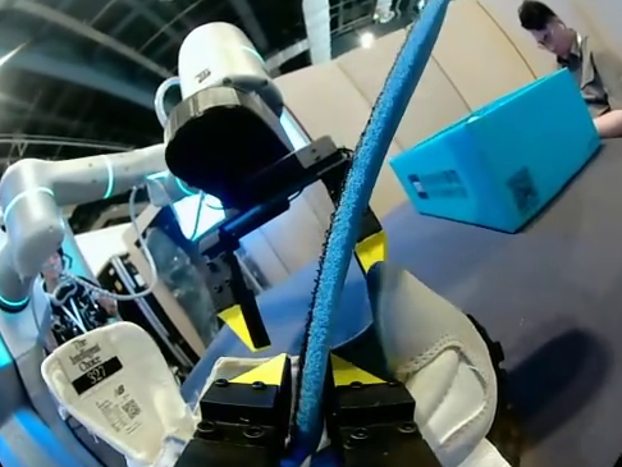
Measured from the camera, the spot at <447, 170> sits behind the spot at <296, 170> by 16.8 centimetres.
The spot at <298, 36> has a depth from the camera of 467.4 centimetres.
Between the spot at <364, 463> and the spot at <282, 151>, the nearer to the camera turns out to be the spot at <364, 463>.
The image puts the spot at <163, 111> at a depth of 28.5 centimetres.
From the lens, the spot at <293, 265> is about 217.7 centimetres away.
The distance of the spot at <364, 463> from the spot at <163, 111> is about 38.0 centimetres.
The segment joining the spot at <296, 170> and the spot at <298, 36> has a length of 617.1 centimetres.
